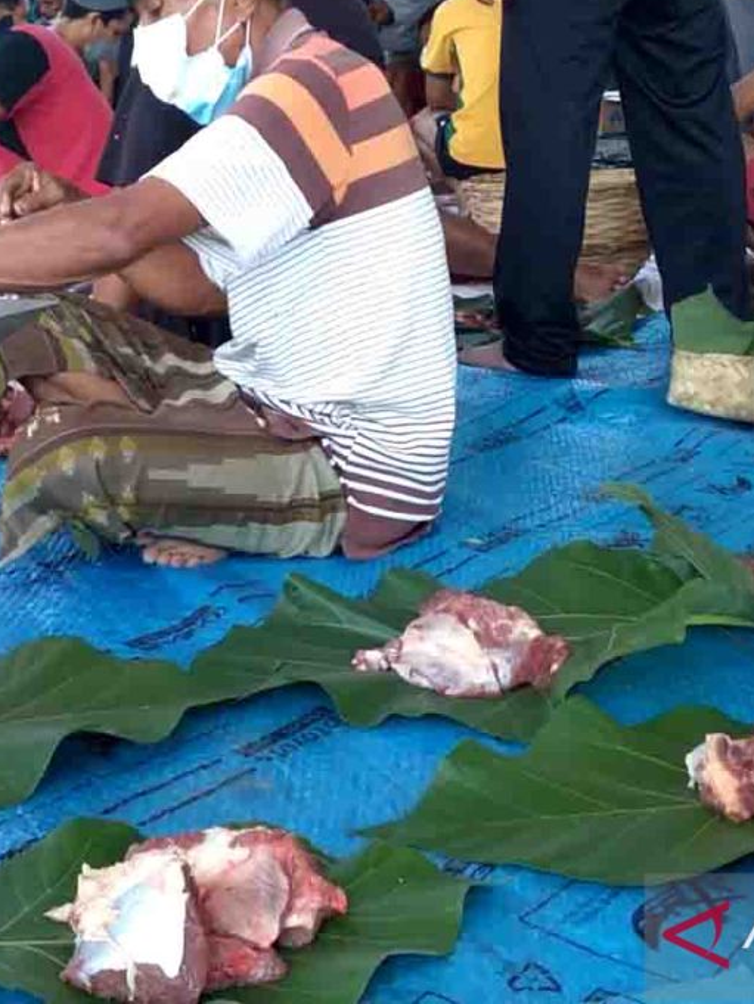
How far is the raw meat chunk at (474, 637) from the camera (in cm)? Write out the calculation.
Edges: (353, 665), (568, 646)
Real size ≈ 30.4 cm
Apparent size = √((568 − 353)² + (665 − 646)²) = 216 px
Focal length ≈ 1680 px
Distance = focal length × real size ÷ apparent size = 1680 × 30.4 ÷ 216 = 236.4 cm
